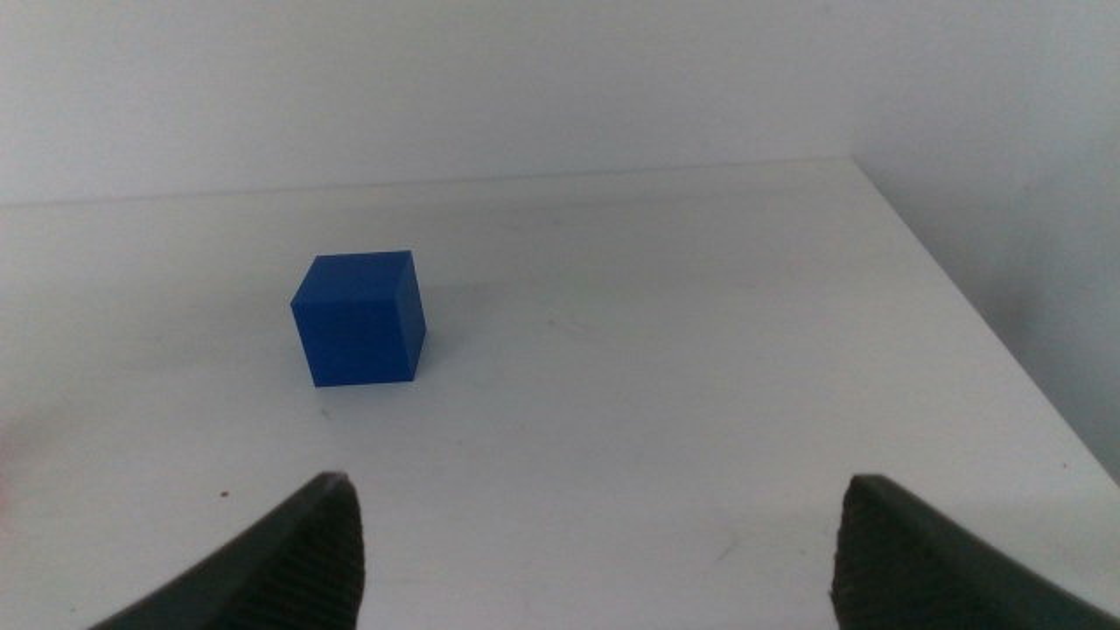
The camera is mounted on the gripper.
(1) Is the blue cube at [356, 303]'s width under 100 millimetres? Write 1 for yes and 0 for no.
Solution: 1
